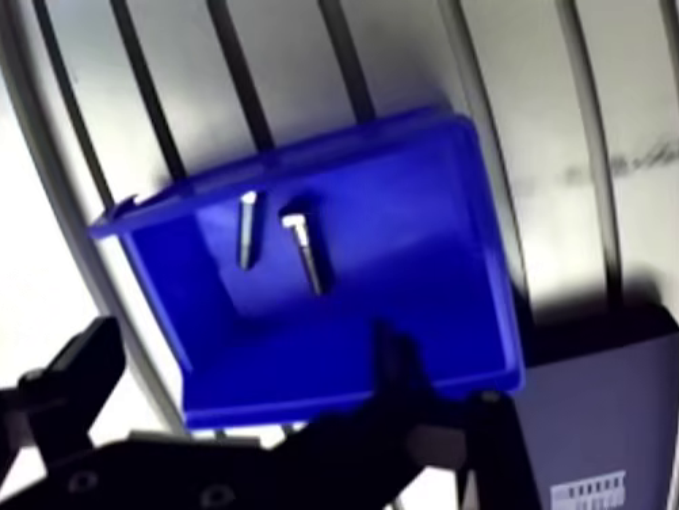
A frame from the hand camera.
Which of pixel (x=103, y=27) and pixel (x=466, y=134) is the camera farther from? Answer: pixel (x=103, y=27)
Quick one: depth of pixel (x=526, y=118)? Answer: 8.4 inches
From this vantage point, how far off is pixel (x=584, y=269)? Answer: 9.2 inches
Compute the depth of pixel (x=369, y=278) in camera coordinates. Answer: 10.1 inches
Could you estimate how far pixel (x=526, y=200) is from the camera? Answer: 9.0 inches
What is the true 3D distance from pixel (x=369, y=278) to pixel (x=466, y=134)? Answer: 4.7 inches
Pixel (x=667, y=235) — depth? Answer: 8.6 inches
